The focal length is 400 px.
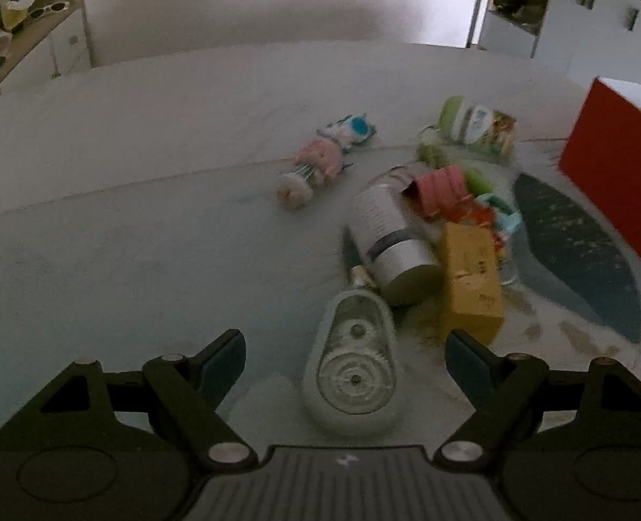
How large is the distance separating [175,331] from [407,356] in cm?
12.6

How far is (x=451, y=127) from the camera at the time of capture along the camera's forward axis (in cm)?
33.1

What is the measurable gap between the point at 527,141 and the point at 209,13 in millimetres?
964

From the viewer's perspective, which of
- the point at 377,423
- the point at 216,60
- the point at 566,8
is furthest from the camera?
the point at 566,8

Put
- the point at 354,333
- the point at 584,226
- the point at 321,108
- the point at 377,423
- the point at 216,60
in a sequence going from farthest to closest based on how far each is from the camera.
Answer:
1. the point at 216,60
2. the point at 321,108
3. the point at 584,226
4. the point at 354,333
5. the point at 377,423

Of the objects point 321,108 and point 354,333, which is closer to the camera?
point 354,333

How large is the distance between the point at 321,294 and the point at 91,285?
14.6cm

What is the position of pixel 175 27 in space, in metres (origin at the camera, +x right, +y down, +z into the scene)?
(-0.422, -0.651, 0.934)

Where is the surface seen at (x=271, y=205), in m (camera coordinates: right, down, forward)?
(-0.035, -0.039, 0.277)

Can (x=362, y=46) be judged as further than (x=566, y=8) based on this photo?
No

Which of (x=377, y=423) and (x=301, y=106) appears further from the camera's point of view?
(x=301, y=106)

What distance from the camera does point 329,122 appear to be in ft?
1.177

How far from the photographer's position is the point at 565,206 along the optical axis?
0.989ft

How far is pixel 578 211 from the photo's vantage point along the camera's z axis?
29.8 centimetres

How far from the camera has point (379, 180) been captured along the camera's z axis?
0.992ft

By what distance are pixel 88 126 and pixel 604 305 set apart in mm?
488

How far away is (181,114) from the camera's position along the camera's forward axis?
360mm

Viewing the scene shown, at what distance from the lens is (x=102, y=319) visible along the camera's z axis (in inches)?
8.13

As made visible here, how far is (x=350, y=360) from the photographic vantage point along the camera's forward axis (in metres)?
0.184

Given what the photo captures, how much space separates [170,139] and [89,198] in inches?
3.73

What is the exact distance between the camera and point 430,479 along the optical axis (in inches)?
2.10

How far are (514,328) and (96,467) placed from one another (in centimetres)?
22.5

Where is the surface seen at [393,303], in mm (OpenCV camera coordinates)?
(40, 24, 215)
